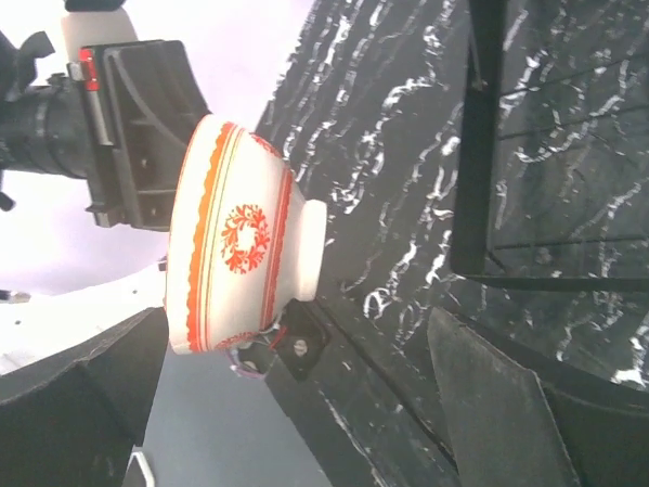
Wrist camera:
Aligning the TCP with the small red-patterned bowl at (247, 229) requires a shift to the left.
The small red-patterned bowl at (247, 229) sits 0.184 m from the camera.
